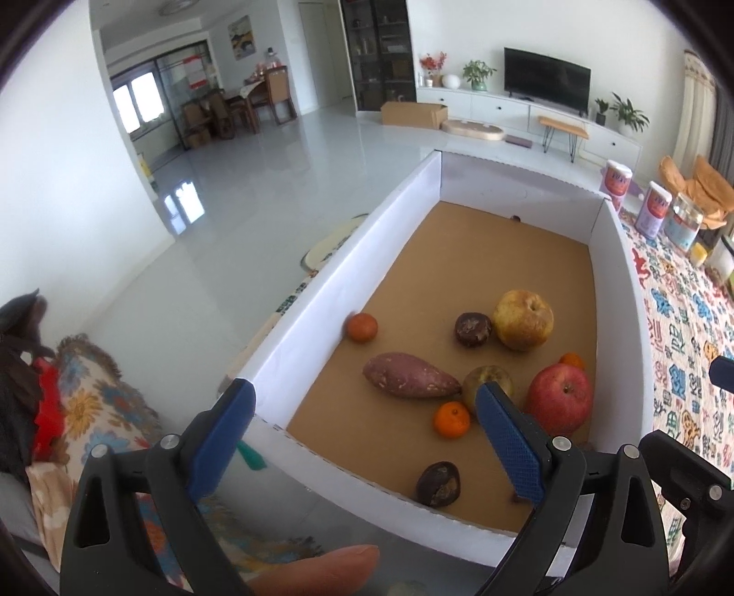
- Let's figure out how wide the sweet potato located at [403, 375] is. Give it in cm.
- 4cm.
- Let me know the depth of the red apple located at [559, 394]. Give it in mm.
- 178mm.
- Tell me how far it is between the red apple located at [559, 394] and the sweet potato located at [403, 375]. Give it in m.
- 0.13m.
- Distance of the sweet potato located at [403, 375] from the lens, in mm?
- 231mm.
